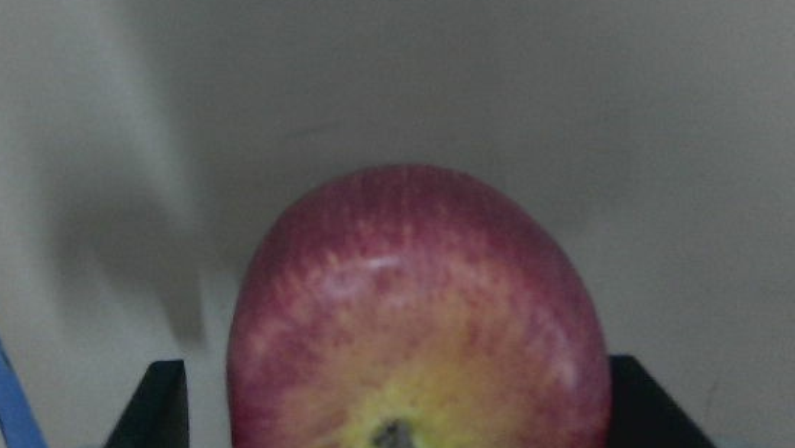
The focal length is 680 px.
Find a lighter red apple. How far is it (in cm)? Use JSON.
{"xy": [410, 363], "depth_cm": 12.3}
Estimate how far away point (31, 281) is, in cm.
17.9
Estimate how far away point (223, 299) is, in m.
0.184
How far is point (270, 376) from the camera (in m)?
0.127
